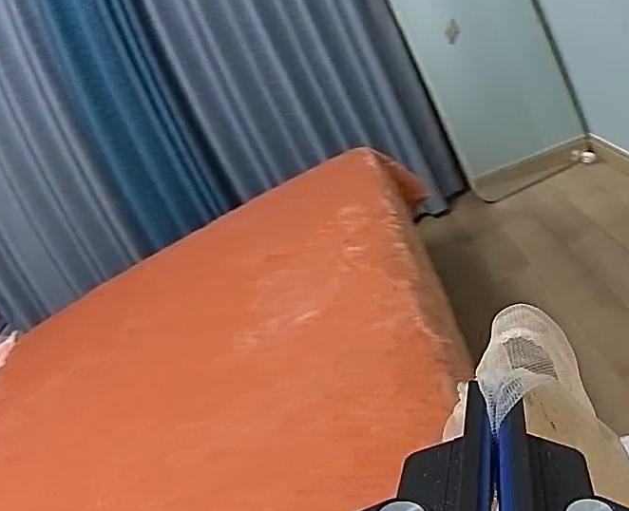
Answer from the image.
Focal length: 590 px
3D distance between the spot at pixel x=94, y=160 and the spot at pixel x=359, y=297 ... 1.58 metres
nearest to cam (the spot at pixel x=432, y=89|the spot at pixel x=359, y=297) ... the spot at pixel x=359, y=297
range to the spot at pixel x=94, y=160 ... 2.10 metres
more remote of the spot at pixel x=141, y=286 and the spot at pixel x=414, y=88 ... the spot at pixel x=414, y=88
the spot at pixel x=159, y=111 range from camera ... 2.02 metres
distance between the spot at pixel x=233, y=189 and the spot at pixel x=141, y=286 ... 0.70 metres
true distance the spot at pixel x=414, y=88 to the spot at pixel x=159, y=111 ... 0.91 metres
